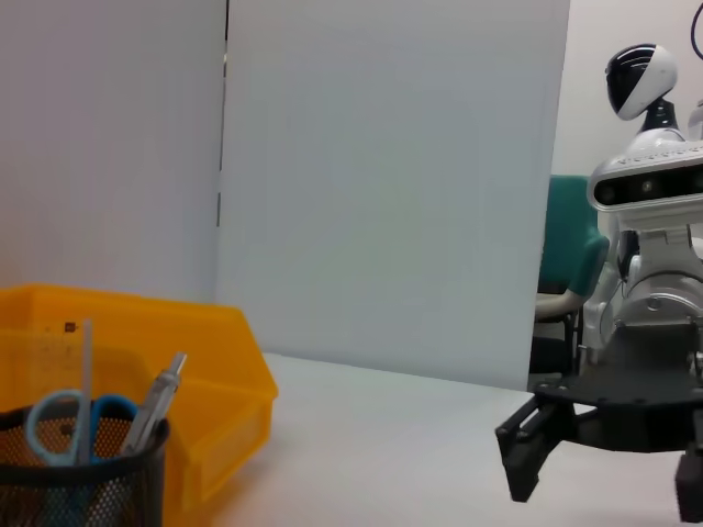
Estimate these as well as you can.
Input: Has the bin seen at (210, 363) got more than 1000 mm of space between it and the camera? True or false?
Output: False.
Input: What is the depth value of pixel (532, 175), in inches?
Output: ~29.6 in.
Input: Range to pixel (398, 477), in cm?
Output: ~51.0 cm.
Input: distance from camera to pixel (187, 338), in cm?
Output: ~50.8 cm.
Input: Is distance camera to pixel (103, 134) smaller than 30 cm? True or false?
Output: False.
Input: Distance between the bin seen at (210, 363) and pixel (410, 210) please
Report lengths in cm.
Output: ~36.5 cm.
